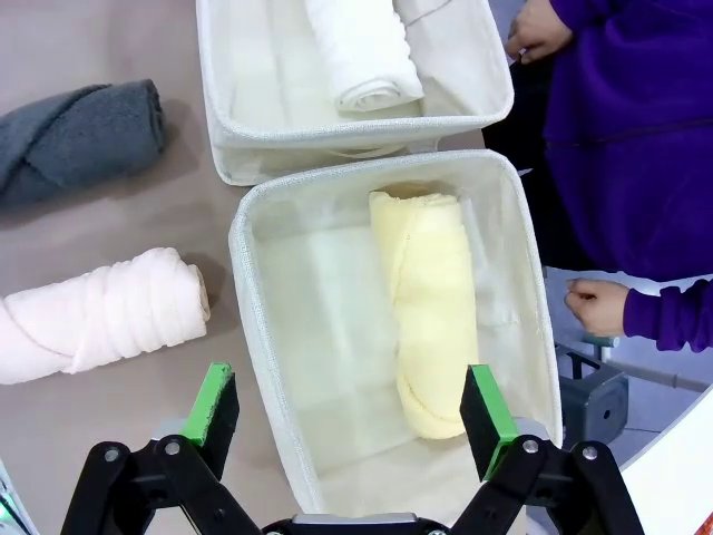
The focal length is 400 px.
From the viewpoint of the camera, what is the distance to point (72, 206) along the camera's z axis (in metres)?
0.277

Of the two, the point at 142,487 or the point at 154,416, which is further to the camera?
the point at 154,416

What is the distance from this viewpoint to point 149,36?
286mm

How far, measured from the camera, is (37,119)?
0.201 m

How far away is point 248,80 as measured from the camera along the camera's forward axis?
0.319 m

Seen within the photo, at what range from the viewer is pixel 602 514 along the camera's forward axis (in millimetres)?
66

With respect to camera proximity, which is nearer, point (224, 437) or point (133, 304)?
point (224, 437)

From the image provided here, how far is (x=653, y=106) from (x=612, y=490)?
0.438 meters

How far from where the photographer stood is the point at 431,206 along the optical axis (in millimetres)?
299

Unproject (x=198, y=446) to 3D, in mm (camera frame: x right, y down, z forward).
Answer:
(-43, 46, 96)

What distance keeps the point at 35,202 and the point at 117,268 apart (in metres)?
0.110

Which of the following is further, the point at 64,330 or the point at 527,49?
the point at 527,49

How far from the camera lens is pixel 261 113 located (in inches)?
12.83

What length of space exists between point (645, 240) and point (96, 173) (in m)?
0.569

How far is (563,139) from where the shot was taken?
0.470m

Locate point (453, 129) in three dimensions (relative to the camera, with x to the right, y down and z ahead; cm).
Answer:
(6.8, -10.2, 26.5)

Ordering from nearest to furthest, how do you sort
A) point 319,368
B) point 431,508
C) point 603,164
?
point 431,508 → point 319,368 → point 603,164

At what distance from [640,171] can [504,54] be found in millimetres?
238

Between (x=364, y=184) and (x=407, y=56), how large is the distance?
0.124 metres

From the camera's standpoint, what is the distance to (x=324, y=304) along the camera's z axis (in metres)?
0.359

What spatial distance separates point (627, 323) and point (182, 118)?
22.26 inches

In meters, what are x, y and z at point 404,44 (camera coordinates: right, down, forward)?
(0.040, -0.196, 0.300)

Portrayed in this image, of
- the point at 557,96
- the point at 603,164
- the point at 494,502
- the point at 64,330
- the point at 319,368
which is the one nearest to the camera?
the point at 494,502
